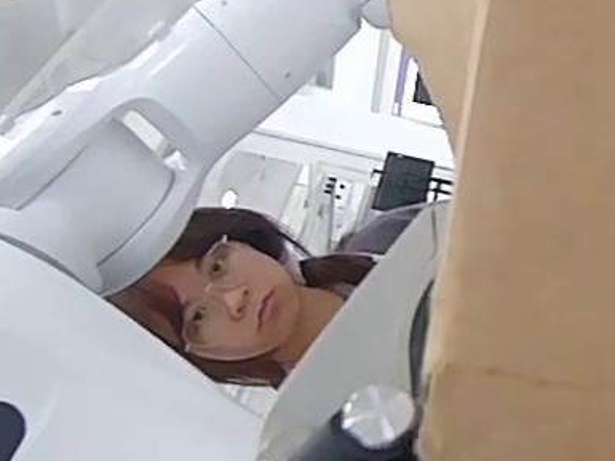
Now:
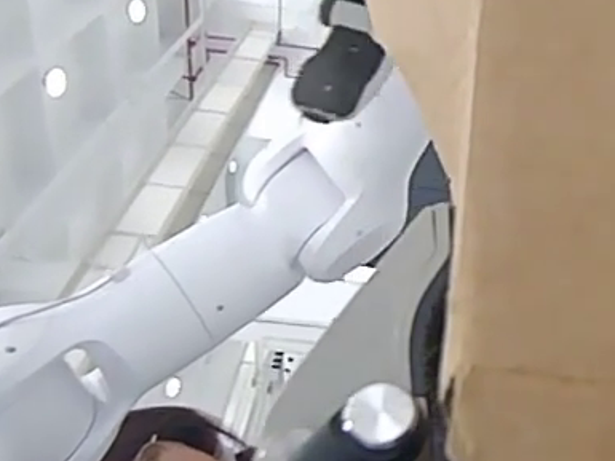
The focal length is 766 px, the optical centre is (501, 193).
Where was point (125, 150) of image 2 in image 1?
out of view
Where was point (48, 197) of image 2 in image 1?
out of view
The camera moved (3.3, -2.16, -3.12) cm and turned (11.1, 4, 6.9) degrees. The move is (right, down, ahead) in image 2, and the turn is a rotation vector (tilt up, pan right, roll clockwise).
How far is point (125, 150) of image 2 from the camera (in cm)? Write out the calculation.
Same point in image 1: out of view, so can't triangulate
Depth by eye ≈ 654.1 cm
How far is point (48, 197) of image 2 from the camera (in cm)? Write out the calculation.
Same point in image 1: out of view, so can't triangulate
Depth by eye ≈ 585.1 cm
